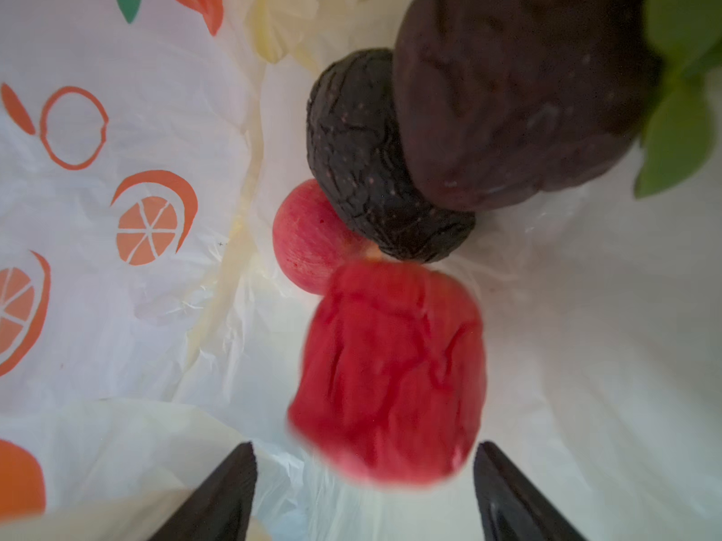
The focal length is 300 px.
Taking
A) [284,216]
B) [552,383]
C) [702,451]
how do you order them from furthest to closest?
[284,216]
[552,383]
[702,451]

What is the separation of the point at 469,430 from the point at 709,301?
7.3 cm

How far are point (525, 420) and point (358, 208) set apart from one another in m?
0.12

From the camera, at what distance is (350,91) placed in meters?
0.10

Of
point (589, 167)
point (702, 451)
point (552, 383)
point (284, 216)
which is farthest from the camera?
point (284, 216)

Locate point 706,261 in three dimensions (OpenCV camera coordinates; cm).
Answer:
(9.1, -0.2, 7.9)

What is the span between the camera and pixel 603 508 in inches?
4.71

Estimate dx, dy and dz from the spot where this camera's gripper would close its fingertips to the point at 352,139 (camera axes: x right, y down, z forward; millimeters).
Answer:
(-3, -94, 8)

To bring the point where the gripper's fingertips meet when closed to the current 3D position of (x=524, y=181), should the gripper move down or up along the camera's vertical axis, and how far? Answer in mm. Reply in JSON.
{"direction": "up", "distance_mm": 75}

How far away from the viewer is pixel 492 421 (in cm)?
15.7

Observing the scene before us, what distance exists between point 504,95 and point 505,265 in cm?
7.7

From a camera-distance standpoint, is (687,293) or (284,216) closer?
(687,293)

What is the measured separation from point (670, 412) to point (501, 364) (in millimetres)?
58

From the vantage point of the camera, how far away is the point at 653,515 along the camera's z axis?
0.344ft

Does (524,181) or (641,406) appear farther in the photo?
(641,406)

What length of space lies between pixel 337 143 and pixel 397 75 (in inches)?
1.15

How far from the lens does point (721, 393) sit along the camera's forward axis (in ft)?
0.27

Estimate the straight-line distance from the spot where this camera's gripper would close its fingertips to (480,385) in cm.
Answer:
4.3

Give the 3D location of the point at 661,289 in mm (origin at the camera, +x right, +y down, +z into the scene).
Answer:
(89, 5, 88)

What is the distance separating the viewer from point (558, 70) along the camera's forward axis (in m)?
0.06

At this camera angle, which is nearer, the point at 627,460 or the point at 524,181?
the point at 524,181

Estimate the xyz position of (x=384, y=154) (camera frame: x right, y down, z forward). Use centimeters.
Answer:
(0.7, -3.3, 9.4)

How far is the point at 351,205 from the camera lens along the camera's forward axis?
11.1cm

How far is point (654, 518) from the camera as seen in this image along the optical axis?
10.5 cm

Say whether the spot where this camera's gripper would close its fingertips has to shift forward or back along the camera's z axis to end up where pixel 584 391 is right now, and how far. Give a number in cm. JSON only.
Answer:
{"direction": "forward", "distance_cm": 2.2}

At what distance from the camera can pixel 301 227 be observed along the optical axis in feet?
0.49
